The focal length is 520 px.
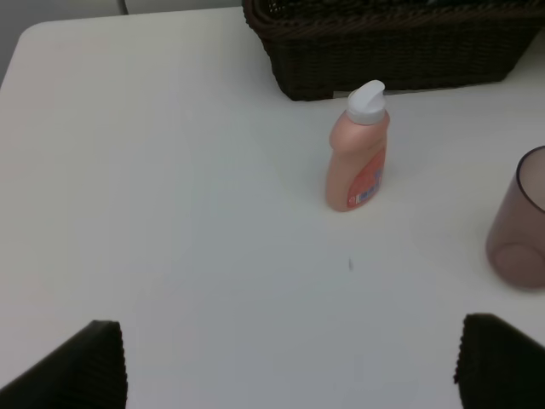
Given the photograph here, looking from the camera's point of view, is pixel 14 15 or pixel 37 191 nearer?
pixel 37 191

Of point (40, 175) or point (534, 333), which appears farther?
point (40, 175)

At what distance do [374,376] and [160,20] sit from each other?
1.670 ft

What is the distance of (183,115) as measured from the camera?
54.7 centimetres

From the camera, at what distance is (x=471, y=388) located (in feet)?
0.344

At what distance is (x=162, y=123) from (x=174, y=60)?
0.363ft

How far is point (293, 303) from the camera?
40.1cm

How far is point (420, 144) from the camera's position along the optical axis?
1.667ft

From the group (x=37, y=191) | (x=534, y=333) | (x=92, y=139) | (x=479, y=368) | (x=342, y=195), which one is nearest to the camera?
(x=479, y=368)

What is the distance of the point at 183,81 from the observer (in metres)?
0.583

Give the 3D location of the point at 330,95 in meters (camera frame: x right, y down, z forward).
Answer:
(0.063, -0.111, 0.549)

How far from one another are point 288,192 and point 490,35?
23.5cm

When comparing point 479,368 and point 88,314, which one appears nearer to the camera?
point 479,368

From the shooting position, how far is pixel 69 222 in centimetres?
45.9

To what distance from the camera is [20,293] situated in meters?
0.416

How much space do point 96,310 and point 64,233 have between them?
0.287 ft

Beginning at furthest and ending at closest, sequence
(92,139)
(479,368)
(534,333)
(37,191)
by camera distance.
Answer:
1. (92,139)
2. (37,191)
3. (534,333)
4. (479,368)

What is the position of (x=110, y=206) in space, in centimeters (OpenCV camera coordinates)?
(-14.6, 0.5, 47.0)

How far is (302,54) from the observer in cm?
49.0

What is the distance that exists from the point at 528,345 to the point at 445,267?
13.53 inches

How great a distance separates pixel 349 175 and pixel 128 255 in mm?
195

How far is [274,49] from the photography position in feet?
1.615

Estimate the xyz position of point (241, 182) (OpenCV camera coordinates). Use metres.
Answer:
(-0.028, -0.017, 0.484)
